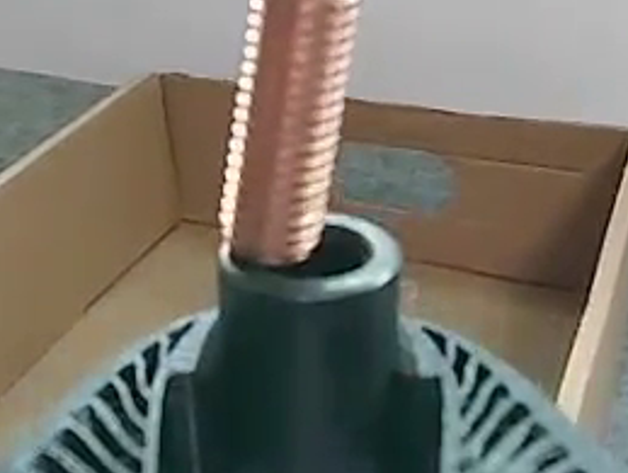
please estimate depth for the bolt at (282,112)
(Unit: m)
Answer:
0.095 meters.
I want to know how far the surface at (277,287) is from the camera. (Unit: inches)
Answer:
4.0 inches.
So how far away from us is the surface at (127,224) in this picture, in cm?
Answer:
41.7 centimeters.
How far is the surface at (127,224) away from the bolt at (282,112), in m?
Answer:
0.329 meters.
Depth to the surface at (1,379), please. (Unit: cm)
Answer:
36.6 centimeters.
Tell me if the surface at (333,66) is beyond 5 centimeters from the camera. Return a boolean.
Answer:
True
